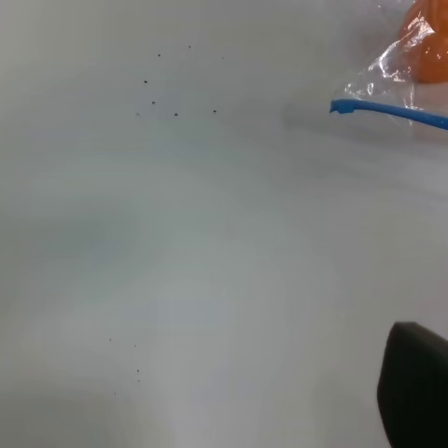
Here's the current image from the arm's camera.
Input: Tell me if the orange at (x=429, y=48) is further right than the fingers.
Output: yes
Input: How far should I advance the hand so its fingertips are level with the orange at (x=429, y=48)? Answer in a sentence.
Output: Looking down the gripper's axis, the fingertips are behind the orange at (x=429, y=48) by 38.7 cm.
